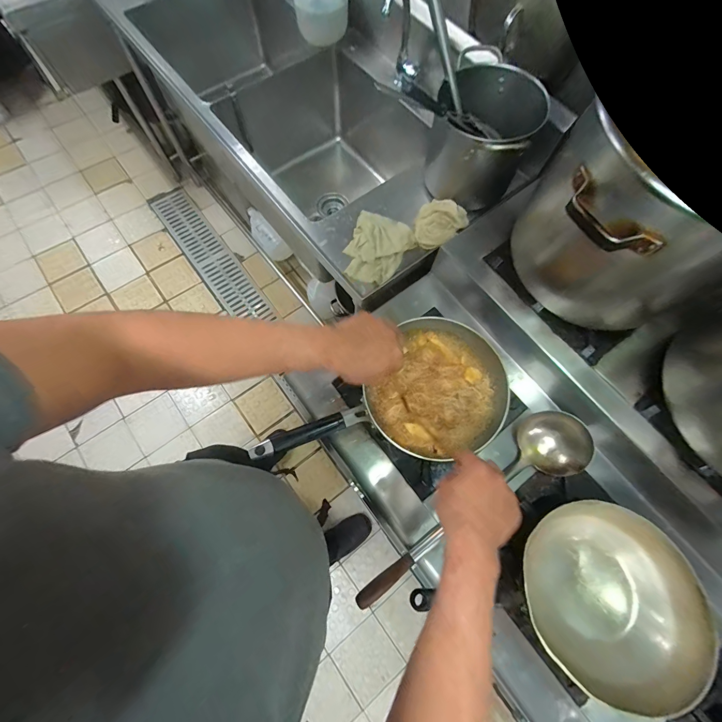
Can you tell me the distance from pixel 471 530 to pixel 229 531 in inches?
10.63

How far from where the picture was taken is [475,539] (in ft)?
1.28

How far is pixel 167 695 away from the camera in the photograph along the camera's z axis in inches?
7.35

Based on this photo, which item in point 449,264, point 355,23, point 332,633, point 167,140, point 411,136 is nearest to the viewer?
point 449,264

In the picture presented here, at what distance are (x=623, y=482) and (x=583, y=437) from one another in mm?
160

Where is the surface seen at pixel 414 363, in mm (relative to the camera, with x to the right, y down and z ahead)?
(118, 6, 736)

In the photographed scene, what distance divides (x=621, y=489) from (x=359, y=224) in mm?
851

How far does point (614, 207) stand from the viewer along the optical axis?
1.673 feet

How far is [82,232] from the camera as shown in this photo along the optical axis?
2157 millimetres

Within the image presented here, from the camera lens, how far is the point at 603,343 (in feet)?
2.23

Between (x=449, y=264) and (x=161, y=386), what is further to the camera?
(x=449, y=264)

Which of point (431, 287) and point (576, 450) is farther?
point (431, 287)

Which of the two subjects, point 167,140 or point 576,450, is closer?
point 576,450

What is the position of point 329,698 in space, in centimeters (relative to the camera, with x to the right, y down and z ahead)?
(-12.4, 133.8, 132.9)

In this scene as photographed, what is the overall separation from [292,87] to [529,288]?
1163 millimetres

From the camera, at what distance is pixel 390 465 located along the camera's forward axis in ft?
2.35

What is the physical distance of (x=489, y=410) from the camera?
2.304ft

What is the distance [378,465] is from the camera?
718 millimetres

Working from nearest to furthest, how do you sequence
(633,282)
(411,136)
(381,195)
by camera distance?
(633,282), (381,195), (411,136)

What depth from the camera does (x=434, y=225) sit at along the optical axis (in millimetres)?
827

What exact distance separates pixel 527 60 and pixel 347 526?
1.68 metres

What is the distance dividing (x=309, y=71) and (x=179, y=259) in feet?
4.42

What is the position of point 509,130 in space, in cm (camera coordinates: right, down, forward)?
(37.9, -59.1, 85.8)
